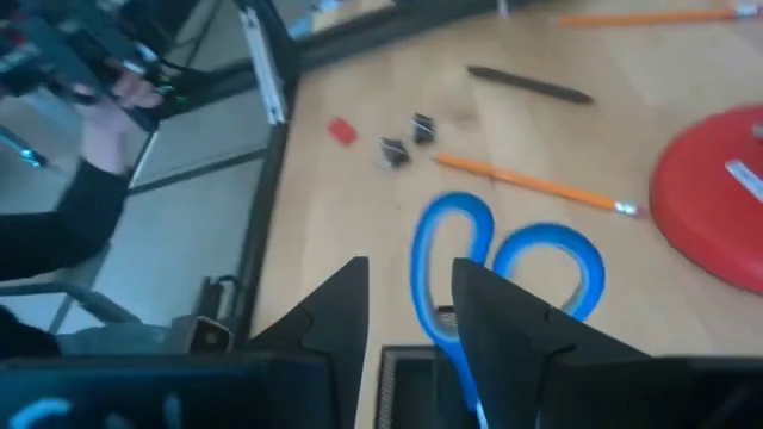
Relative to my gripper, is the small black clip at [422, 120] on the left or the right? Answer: right
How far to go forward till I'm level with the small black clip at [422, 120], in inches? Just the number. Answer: 12.9
